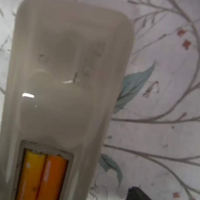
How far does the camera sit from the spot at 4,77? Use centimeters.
8.4 centimeters
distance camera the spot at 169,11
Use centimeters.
8.9 centimeters
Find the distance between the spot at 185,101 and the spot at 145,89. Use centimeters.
2.0 centimeters
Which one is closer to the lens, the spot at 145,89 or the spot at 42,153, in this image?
the spot at 42,153
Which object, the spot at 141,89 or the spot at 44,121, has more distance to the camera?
the spot at 141,89
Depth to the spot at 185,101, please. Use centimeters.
10.0 centimeters
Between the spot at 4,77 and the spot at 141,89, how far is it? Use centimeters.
7.1 centimeters
